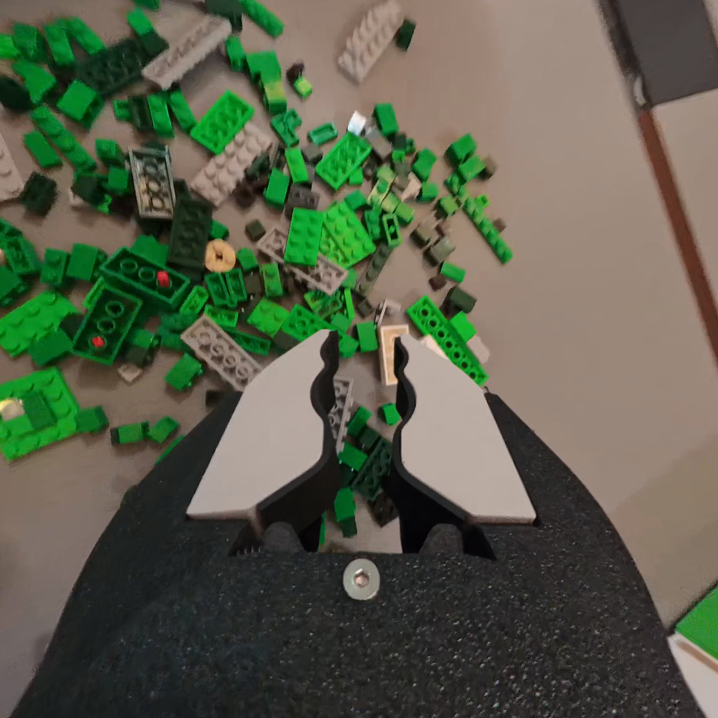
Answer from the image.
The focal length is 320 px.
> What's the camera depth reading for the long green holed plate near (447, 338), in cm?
The depth is 19.0 cm.
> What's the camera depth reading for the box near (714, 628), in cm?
The depth is 20.6 cm.
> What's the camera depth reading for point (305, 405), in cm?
The depth is 8.8 cm.
